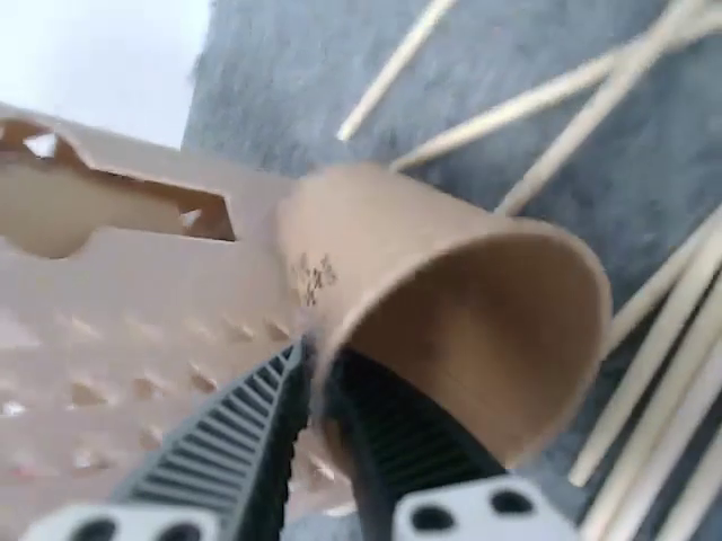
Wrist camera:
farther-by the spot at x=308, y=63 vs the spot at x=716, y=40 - 0.12 m
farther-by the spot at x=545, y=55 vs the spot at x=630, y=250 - 0.03 m
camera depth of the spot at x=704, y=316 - 0.12 m
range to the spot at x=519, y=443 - 0.15 m
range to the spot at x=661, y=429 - 0.13 m
